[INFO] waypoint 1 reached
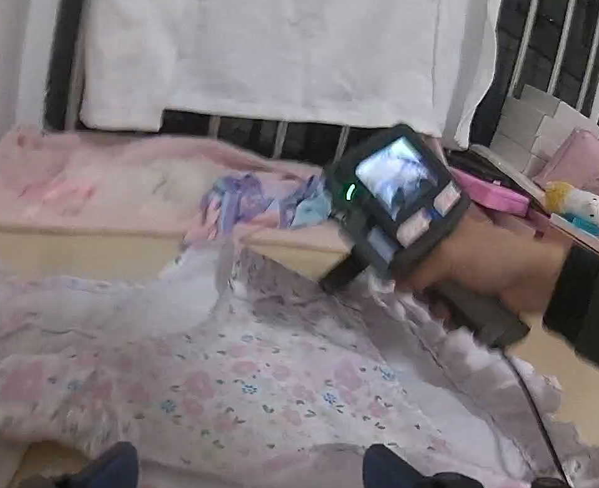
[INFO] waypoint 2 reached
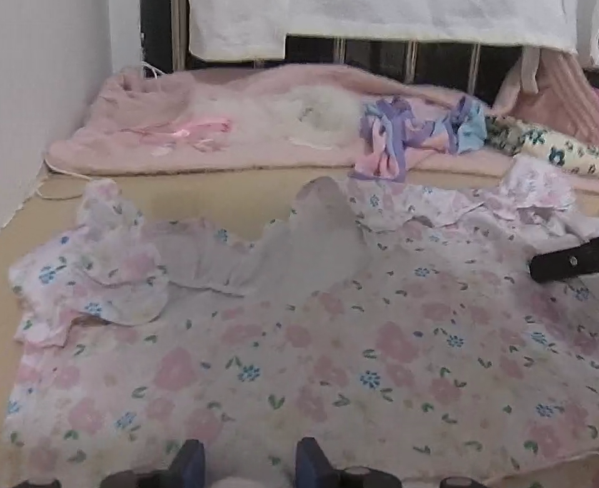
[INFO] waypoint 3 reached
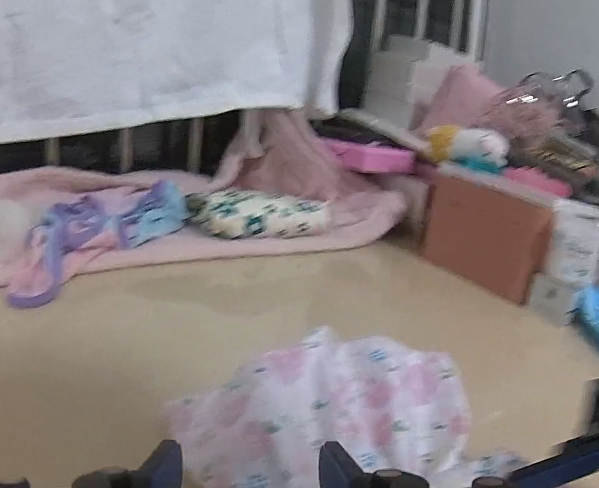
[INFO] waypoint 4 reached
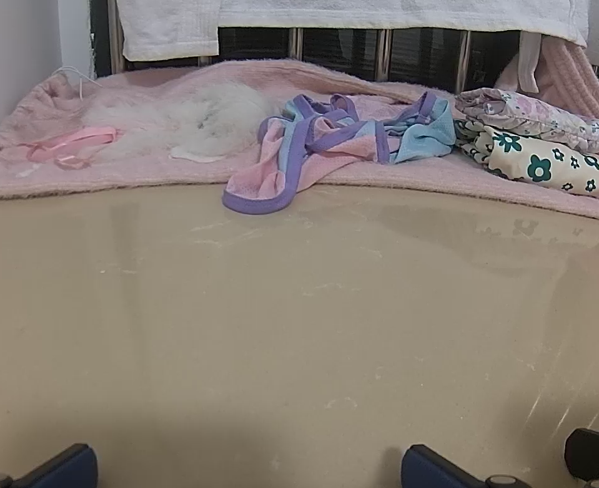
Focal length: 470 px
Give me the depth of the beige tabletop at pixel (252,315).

Roughly 22.7 centimetres

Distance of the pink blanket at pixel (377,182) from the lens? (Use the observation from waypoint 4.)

Roughly 40.0 centimetres

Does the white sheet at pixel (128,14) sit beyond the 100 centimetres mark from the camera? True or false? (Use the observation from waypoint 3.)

False

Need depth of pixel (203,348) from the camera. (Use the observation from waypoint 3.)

Roughly 34.9 centimetres

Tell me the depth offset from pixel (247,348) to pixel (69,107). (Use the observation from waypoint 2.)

Roughly 32.9 centimetres

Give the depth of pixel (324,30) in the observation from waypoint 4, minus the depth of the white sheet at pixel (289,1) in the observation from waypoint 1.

-10.0 centimetres

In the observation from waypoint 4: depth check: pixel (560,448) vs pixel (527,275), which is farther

Pixel (527,275)

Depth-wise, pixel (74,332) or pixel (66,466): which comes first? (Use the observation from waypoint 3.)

Pixel (66,466)

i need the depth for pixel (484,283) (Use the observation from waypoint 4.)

Roughly 27.5 centimetres

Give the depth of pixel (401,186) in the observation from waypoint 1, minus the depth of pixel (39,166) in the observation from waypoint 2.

-13.3 centimetres

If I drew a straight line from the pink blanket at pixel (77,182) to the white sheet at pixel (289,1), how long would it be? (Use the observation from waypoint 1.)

Roughly 48.2 centimetres

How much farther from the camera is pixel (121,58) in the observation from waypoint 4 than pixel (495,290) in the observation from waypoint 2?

35.8 centimetres

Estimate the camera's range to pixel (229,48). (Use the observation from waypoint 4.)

Roughly 63.1 centimetres

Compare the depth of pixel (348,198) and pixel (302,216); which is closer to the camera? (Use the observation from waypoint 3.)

Pixel (302,216)

